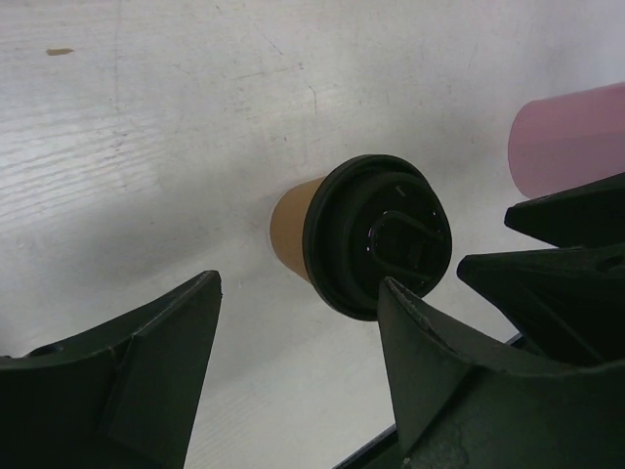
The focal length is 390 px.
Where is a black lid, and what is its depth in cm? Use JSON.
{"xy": [376, 225], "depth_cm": 18.7}
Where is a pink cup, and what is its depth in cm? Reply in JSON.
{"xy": [567, 139], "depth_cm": 33.7}
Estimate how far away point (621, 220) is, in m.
0.18
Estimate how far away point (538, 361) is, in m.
0.07
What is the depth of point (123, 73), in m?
0.22
